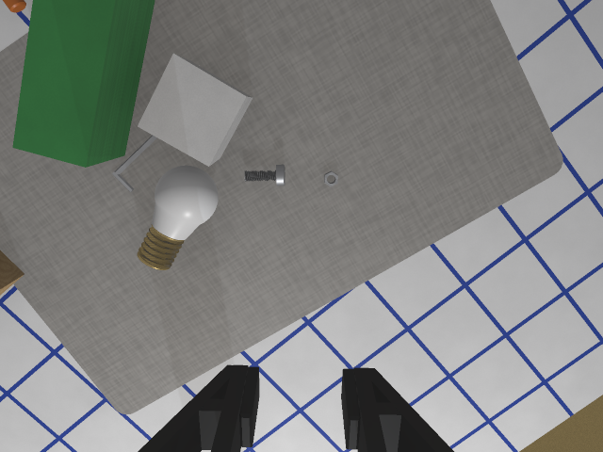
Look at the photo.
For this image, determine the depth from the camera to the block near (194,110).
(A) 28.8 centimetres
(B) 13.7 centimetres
(A)
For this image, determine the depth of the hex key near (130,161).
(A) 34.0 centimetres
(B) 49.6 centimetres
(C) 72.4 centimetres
(A)
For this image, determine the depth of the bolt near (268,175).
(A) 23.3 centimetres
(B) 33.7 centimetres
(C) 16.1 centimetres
(B)
